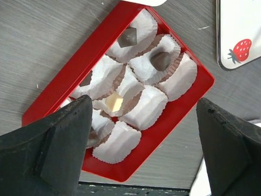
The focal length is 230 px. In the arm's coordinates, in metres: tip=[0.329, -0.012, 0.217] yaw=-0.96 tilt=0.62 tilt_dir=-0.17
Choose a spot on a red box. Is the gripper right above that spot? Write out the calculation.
Red box: pixel (78, 63)
Spot straight below the gripper: (79, 29)
Error right in the image ≈ -0.013 m
Error up in the image ≈ -0.037 m
Image right, in the arm's axes = (cos(yaw), sin(yaw)) = (cos(-0.96), sin(-0.96)) = (0.574, -0.819)
Image up, in the arm's axes = (-sin(yaw), cos(yaw)) = (0.819, 0.574)
Move = error right × image right + error up × image up = -0.013 × (0.574, -0.819) + (-0.037) × (0.819, 0.574) = (-0.038, -0.011) m
Target = tip + move = (0.329, -0.012) + (-0.038, -0.011) = (0.291, -0.023) m
Distance to move = √((-0.038)² + (-0.011)²) = 0.040 m
Lined up (within 0.02 m)? 0.040 ≥ 0.02, so no
